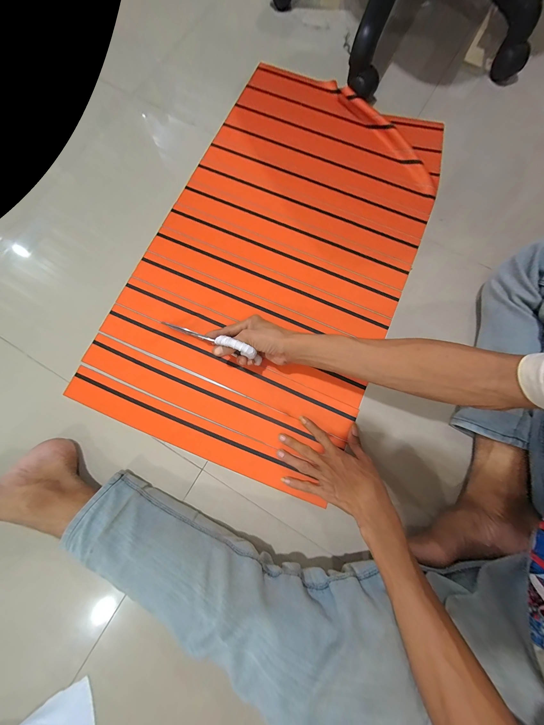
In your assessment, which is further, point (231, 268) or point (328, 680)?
point (231, 268)

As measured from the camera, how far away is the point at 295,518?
40.0 centimetres

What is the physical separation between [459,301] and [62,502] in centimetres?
74.4

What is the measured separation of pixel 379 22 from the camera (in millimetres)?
457

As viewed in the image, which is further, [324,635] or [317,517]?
[317,517]

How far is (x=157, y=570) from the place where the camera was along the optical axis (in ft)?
1.031

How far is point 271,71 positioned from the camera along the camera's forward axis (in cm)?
57.5

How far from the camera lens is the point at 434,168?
0.520m

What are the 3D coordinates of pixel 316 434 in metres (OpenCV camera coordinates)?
(0.074, 0.120, 0.413)

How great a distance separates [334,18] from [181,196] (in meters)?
0.578

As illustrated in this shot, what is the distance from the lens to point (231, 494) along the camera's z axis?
1.335ft

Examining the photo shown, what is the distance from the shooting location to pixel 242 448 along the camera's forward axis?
420 millimetres

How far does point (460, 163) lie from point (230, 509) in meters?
0.846

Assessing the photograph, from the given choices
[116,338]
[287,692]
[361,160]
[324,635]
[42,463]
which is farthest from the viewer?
[361,160]

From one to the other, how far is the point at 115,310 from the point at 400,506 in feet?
2.021

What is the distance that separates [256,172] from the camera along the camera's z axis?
0.517 meters

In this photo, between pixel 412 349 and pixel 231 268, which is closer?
pixel 412 349

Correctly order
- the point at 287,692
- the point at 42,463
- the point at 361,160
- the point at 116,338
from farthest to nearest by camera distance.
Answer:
1. the point at 361,160
2. the point at 116,338
3. the point at 42,463
4. the point at 287,692

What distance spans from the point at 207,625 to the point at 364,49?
0.977 metres

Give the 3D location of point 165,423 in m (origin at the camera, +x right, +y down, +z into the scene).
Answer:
(-0.185, 0.106, 0.430)

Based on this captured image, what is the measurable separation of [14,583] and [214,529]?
1.397 ft

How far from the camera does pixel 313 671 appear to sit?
0.252 metres

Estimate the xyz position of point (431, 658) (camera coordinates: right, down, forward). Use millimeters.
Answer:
(158, 294, 245)
